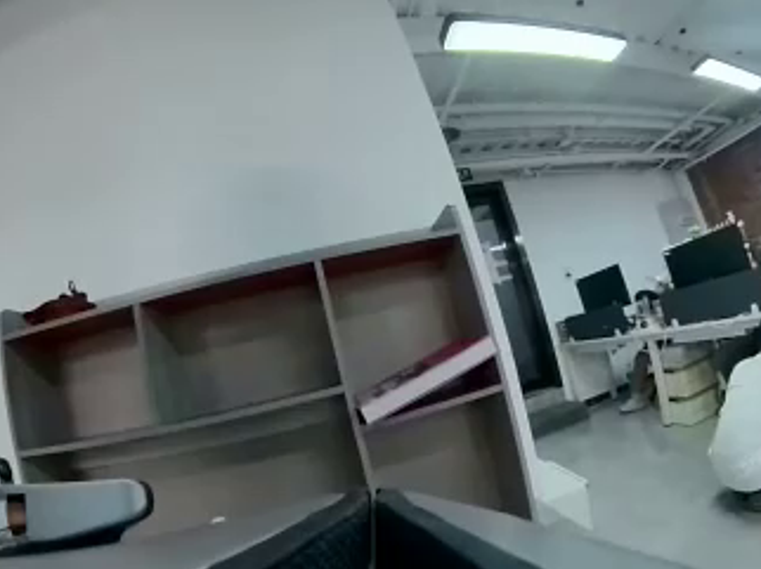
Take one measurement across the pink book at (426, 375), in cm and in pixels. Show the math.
Actual span ≈ 23.4 cm
Edges: (361, 412), (491, 339)
Apparent span = √((491 − 361)² + (412 − 339)²) = 149 px
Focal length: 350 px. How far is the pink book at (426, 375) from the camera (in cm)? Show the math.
Distance = focal length × actual span / apparent span = 350 × 23.4 / 149 = 55.0 cm
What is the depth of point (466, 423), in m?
0.683
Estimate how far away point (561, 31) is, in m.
1.434
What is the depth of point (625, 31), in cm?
187.2
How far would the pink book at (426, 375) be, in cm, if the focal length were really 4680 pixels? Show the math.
Distance = focal length × actual span / apparent span = 4680 × 23.4 / 149 = 735.0 cm
